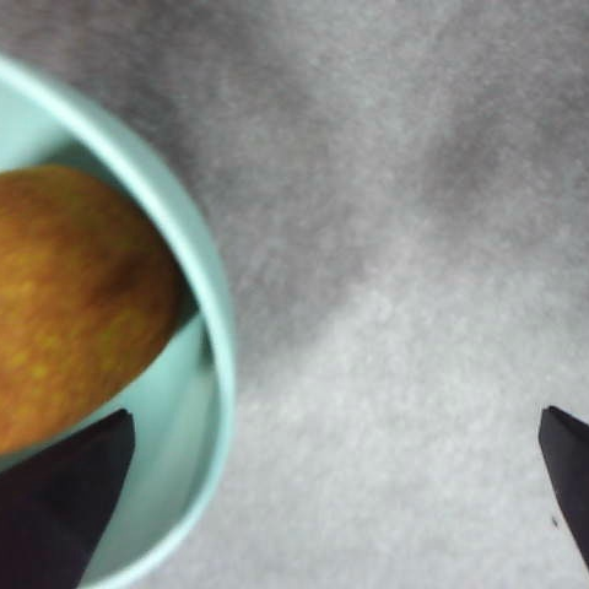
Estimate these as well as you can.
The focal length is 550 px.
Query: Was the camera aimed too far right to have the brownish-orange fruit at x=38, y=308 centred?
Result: yes
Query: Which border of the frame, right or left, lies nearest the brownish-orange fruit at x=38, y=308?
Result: left
